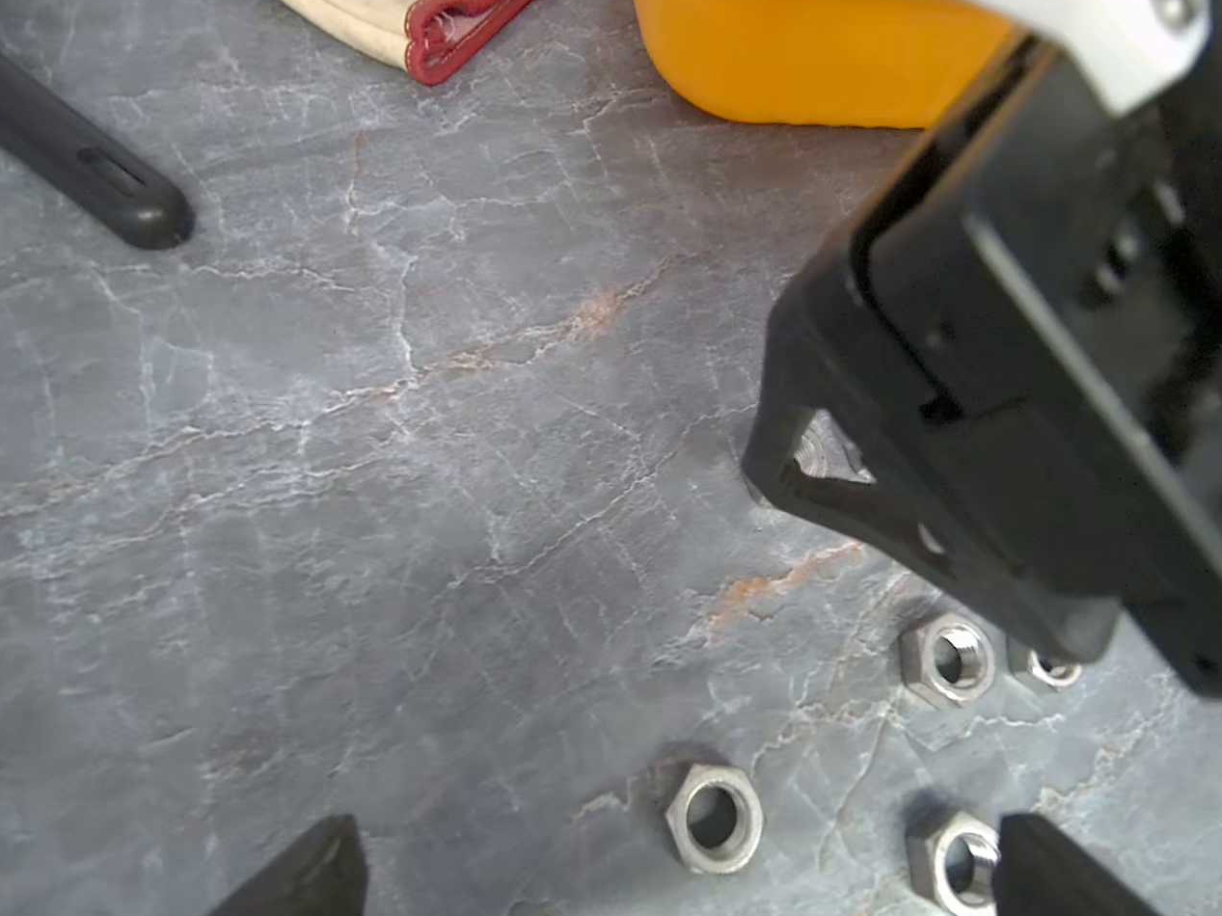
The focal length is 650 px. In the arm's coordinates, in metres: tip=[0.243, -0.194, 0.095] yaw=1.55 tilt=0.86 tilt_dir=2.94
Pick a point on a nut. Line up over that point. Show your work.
Nut: pixel (712, 816)
Where the gripper would land: (606, 803)
Error right in the picture ~ 0.028 m
Error up in the picture ~ -0.003 m
Picture right, in the arm's axes = (cos(yaw), sin(yaw)) = (cos(1.55), sin(1.55)) = (0.021, 1.000)
Picture up, in the arm's axes = (-sin(yaw), cos(yaw)) = (-1.000, 0.021)
Move = error right * picture right + error up * picture up = 0.028 * (0.021, 1.000) + (-0.003) * (-1.000, 0.021) = (0.004, 0.028) m
Goal = tip + move = (0.243, -0.194) + (0.004, 0.028) = (0.247, -0.166) m
Length of the move = sqrt(0.004**2 + 0.028**2) = 0.028 m
Lined up to begin with (within 0.02 m)? 0.028 >= 0.02, so no
